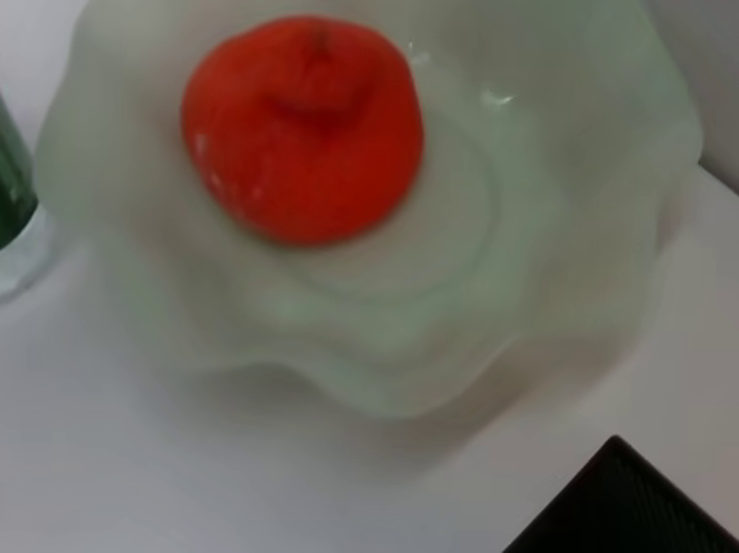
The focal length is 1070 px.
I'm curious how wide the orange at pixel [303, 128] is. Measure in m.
0.08

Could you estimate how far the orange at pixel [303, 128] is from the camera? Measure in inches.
14

